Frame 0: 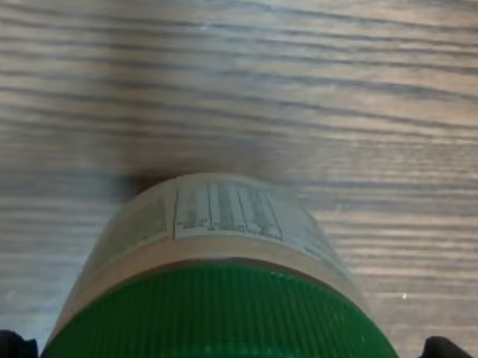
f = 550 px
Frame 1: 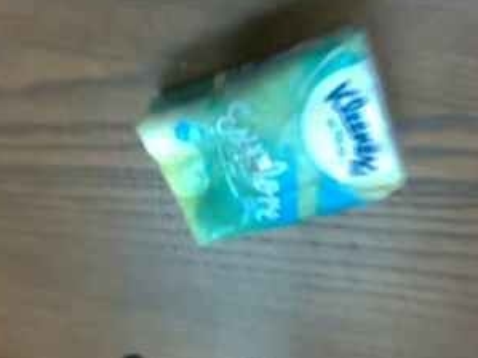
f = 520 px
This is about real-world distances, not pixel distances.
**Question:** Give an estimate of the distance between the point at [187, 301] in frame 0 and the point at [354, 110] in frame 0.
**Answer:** Around 125 mm.

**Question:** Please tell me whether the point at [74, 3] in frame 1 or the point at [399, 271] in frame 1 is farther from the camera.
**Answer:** Looks like the point at [399, 271] in frame 1.

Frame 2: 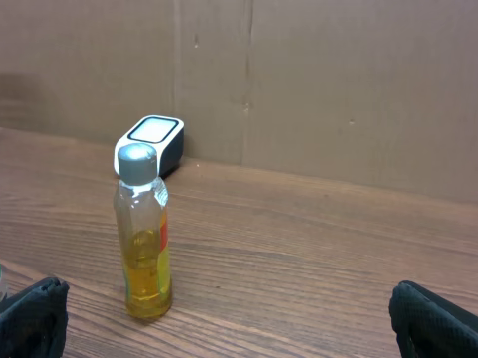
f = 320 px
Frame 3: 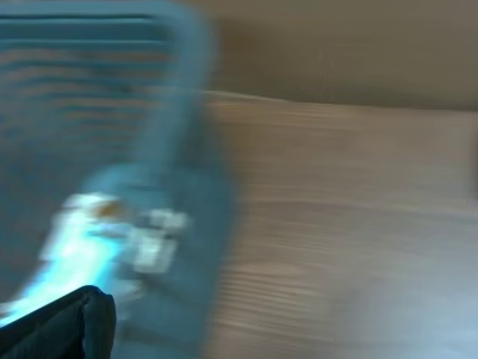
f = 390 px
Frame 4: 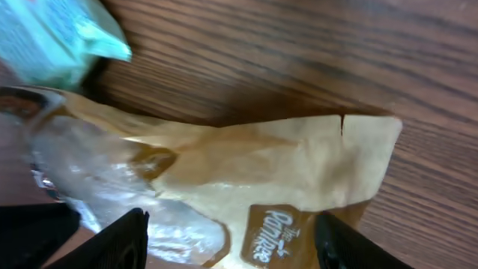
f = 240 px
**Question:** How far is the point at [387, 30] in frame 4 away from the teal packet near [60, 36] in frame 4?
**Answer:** approx 159 mm

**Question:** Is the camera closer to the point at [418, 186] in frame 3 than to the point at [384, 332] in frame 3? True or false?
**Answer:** false

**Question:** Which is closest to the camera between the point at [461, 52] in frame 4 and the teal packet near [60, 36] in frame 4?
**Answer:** Should be the point at [461, 52] in frame 4.

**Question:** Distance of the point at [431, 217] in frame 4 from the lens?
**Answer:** 133 mm.

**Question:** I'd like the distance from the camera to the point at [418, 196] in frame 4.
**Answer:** About 131 mm from the camera.

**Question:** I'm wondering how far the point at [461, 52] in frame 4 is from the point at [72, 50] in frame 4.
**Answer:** Just about 183 mm.

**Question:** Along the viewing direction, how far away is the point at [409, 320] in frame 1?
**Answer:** 219 mm, roughly.

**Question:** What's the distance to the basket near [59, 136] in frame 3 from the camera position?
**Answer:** Depth: 520 mm.

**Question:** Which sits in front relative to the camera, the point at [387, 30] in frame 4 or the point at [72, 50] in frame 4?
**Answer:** the point at [387, 30] in frame 4

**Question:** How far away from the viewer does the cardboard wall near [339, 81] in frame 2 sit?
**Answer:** Maybe 551 mm.

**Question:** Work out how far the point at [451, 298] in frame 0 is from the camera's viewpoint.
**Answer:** Depth: 213 mm.

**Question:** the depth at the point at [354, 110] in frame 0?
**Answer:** It's about 188 mm away.

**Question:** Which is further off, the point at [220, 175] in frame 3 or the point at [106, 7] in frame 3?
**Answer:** The point at [220, 175] in frame 3 lies farther out.

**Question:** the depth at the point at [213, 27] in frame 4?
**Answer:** The point at [213, 27] in frame 4 sits about 123 mm away.

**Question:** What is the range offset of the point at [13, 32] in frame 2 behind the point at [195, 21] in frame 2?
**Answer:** Roughly 118 mm farther from the camera.

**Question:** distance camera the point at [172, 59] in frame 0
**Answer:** Roughly 175 mm.

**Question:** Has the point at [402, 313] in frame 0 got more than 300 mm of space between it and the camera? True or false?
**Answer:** false

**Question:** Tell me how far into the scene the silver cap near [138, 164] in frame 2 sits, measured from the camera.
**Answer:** Its depth is about 253 mm.

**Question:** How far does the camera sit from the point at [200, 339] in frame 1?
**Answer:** Around 245 mm.

